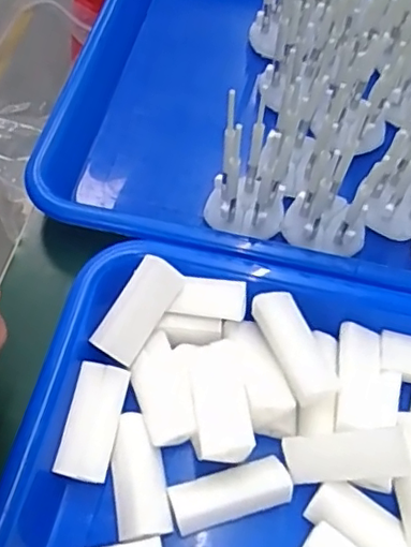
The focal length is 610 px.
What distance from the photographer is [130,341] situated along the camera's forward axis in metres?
0.259

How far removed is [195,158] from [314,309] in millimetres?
112

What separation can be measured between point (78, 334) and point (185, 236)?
0.216ft

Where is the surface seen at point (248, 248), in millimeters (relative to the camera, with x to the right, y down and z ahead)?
(19, -12, 281)

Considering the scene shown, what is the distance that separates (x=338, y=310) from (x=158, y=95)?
172 millimetres

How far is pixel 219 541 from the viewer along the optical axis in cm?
24.0

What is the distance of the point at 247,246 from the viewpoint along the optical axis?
0.282 m

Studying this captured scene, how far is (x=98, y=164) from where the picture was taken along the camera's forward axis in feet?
1.085

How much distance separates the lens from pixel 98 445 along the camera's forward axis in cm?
24.1

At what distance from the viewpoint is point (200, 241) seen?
0.281m

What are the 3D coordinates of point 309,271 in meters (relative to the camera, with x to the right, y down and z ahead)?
(0.045, -0.001, 0.274)

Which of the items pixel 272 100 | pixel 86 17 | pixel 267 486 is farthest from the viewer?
pixel 86 17

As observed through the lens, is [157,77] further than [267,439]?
Yes

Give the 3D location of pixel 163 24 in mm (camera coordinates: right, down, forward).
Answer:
(-28, -165, 399)

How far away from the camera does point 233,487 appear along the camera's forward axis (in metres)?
0.242

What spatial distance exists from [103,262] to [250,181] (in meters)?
0.087

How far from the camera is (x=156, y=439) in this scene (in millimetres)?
247

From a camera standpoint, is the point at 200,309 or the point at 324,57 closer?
the point at 200,309

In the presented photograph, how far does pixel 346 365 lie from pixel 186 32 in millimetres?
242

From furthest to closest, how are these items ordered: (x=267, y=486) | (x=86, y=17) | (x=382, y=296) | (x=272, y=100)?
(x=86, y=17), (x=272, y=100), (x=382, y=296), (x=267, y=486)

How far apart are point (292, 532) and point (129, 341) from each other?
97 mm

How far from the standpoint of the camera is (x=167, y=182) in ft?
1.074

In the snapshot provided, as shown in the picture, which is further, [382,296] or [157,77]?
[157,77]
